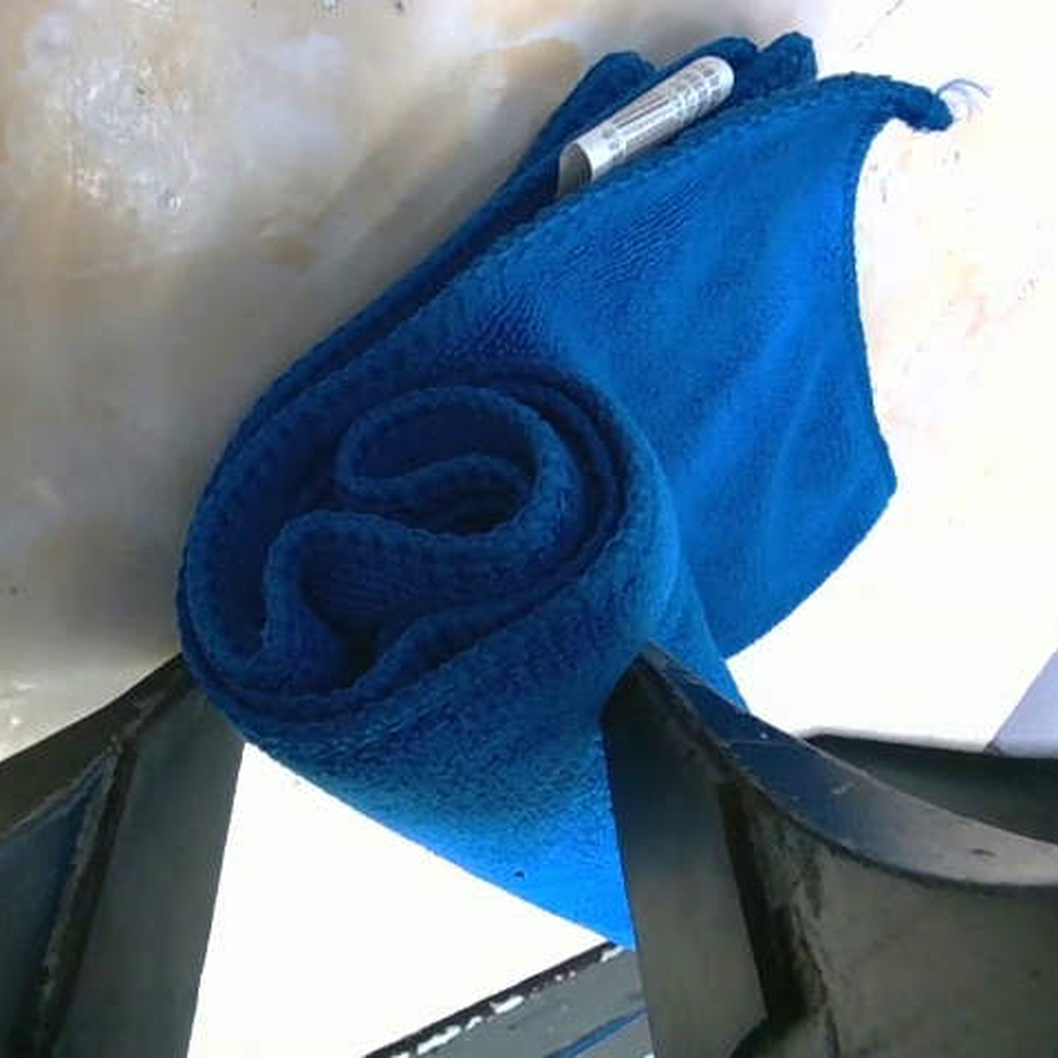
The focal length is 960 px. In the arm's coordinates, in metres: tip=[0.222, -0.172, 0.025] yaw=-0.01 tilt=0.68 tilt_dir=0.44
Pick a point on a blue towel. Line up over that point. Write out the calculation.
Blue towel: pixel (560, 472)
Where the gripper would land: (417, 652)
Error right in the picture ≈ 0.009 m
Error up in the picture ≈ 0.038 m
Picture right, in the arm's axes = (cos(yaw), sin(yaw)) = (cos(-0.01), sin(-0.01)) = (1.000, -0.010)
Picture up, in the arm's axes = (-sin(yaw), cos(yaw)) = (0.010, 1.000)
Move = error right × picture right + error up × picture up = 0.009 × (1.000, -0.010) + 0.038 × (0.010, 1.000) = (0.009, 0.038) m
Target = tip + move = (0.222, -0.172) + (0.009, 0.038) = (0.231, -0.134) m
Distance to move = √(0.009² + 0.038²) = 0.039 m
Lined up already (within 0.02 m)? 0.039 ≥ 0.02, so no
